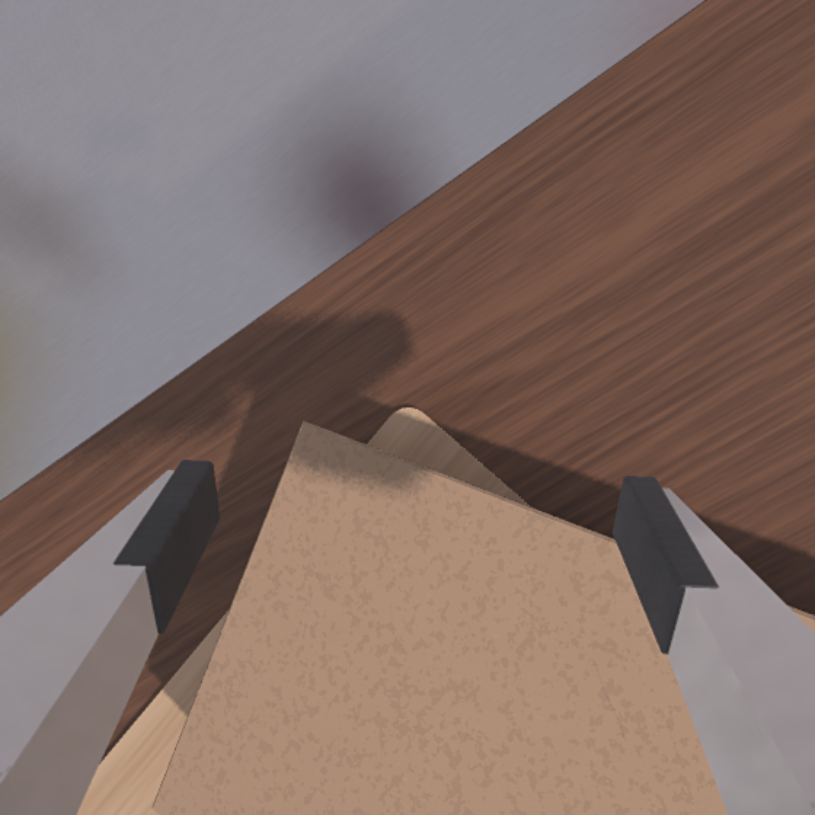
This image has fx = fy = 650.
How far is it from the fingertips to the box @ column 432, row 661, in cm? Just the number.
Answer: 6.7
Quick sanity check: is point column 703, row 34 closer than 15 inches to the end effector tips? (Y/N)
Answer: Y
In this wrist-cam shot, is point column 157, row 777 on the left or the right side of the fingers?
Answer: left
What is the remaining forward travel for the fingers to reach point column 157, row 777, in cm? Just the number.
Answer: 4.6
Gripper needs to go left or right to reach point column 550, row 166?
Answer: right
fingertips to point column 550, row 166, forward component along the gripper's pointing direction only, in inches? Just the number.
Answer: 5.6
